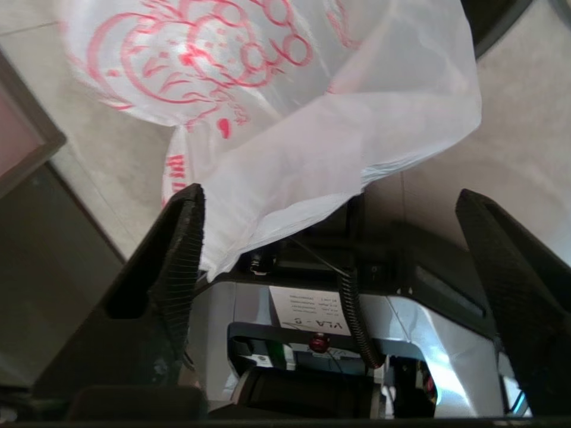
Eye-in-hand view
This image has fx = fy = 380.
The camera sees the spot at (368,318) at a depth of 45.1 cm.
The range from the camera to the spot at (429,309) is 43.3 cm.
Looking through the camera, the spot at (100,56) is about 26.7 cm away.
